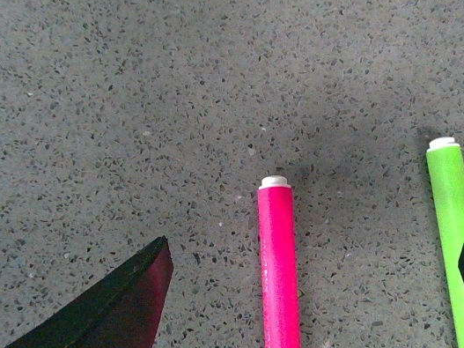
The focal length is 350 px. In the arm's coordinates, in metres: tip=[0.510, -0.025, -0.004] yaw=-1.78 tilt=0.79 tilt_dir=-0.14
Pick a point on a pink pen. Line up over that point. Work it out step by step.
Pink pen: pixel (274, 194)
Where the gripper would land: (306, 254)
Offset right in the picture: about -0.014 m
Offset up in the picture: about 0.025 m
Picture right, in the arm's axes = (cos(yaw), sin(yaw)) = (cos(-1.78), sin(-1.78)) = (-0.208, -0.978)
Picture up, in the arm's axes = (-sin(yaw), cos(yaw)) = (0.978, -0.208)
Move = offset right * picture right + offset up * picture up = -0.014 * (-0.208, -0.978) + 0.025 * (0.978, -0.208) = (0.027, 0.008) m
Goal = tip + move = (0.510, -0.025) + (0.027, 0.008) = (0.537, -0.017) m
Distance to move = sqrt(0.027^2 + 0.008^2) = 0.028 m
Lined up already (within 0.02 m)? 0.028 >= 0.02, so no
